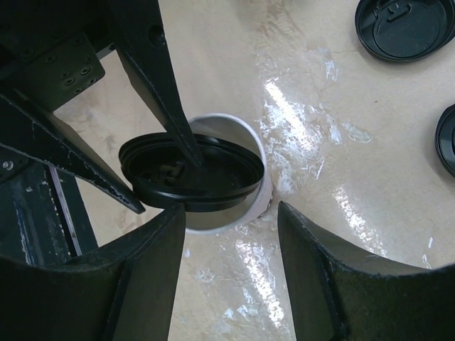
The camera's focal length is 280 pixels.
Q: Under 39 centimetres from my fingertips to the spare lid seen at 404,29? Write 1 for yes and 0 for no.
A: 1
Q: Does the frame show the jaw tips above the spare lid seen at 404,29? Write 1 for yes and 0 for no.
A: 0.
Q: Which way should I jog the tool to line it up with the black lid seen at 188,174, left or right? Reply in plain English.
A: The answer is left.
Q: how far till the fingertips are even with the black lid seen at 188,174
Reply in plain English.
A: 3.7 centimetres in the pointing direction.
